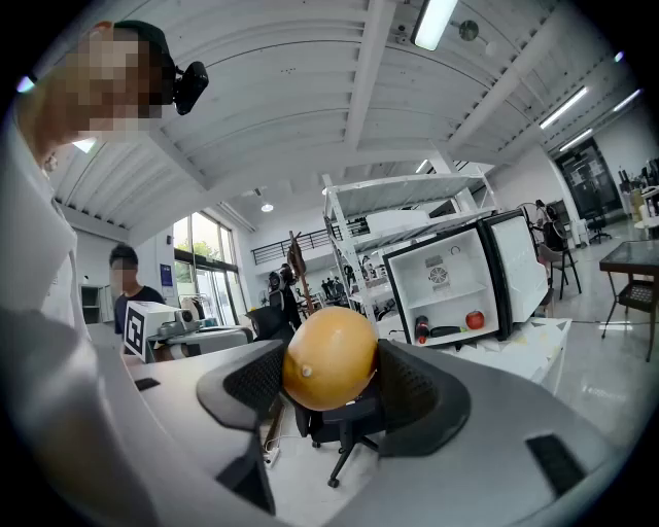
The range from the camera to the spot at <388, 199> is one hundred forty-seven centimetres.
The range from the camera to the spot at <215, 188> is one hundred fifty-five centimetres.
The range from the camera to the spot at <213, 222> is four hundred seventy centimetres.
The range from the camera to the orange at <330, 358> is eight centimetres.
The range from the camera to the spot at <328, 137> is one hundred sixty centimetres.
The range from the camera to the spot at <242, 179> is one hundred fifty-nine centimetres.
